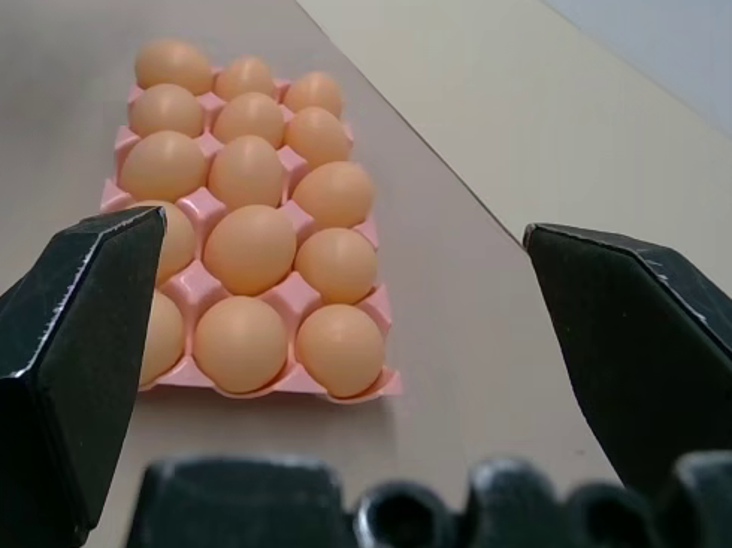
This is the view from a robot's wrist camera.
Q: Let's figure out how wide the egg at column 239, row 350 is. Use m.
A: Around 0.038m, I'd say.
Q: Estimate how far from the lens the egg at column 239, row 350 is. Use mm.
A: Approximately 231mm.
